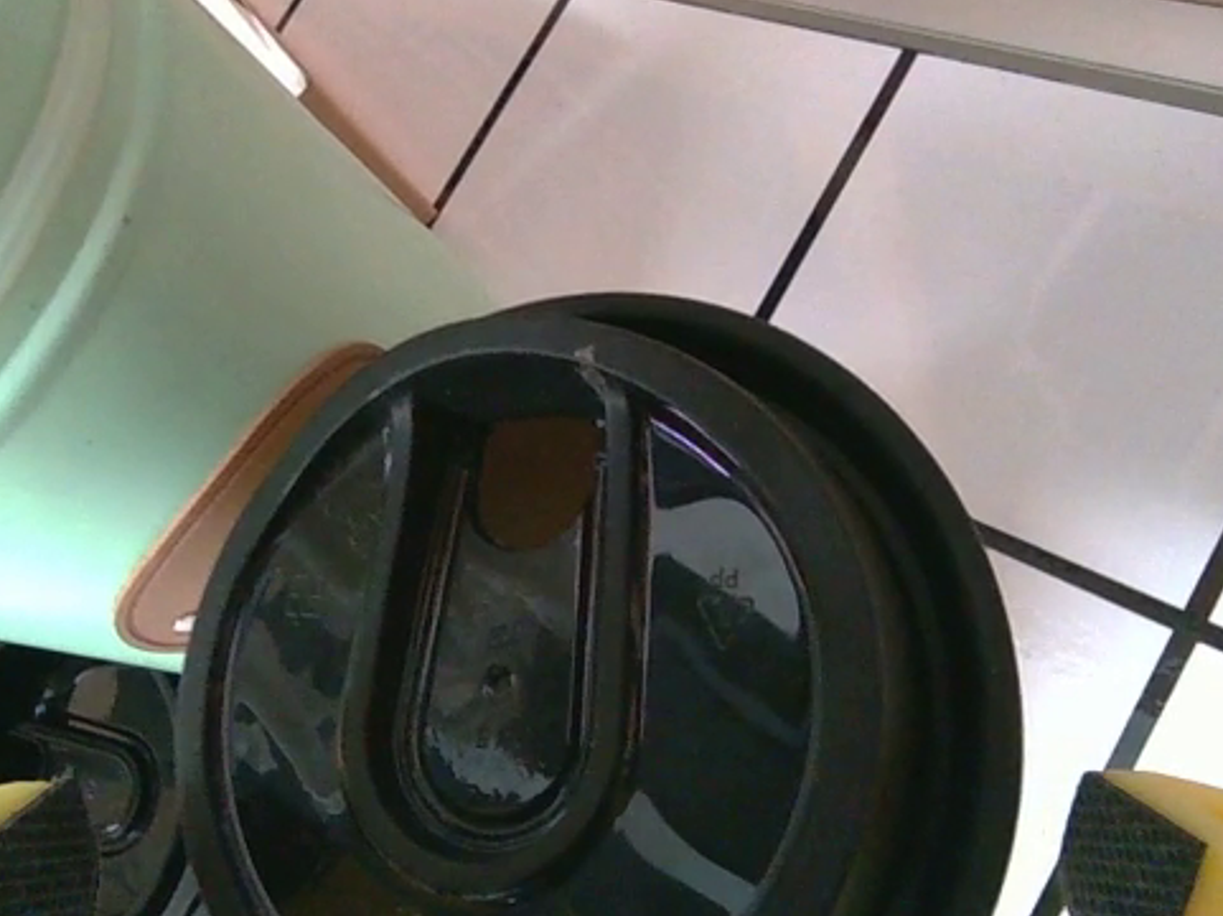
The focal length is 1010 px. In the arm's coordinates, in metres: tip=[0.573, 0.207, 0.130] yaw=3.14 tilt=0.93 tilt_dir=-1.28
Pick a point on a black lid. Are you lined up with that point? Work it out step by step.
Black lid: at (580, 680)
Where the gripper would land if it went straight down: (575, 834)
Offset right in the image ≈ 0.004 m
Offset up in the image ≈ 0.013 m
Image right, in the arm's axes = (cos(yaw), sin(yaw)) = (cos(3.14), sin(3.14)) = (-1.000, 0.002)
Image up, in the arm's axes = (-sin(yaw), cos(yaw)) = (-0.002, -1.000)
Move = offset right × image right + offset up × image up = 0.004 × (-1.000, 0.002) + 0.013 × (-0.002, -1.000) = (-0.004, -0.013) m
Goal = tip + move = (0.573, 0.207) + (-0.004, -0.013) = (0.569, 0.194) m
Distance to move = √((-0.004)² + (-0.013)²) = 0.014 m
Lined up (within 0.02 m)? 0.014 < 0.02, so yes
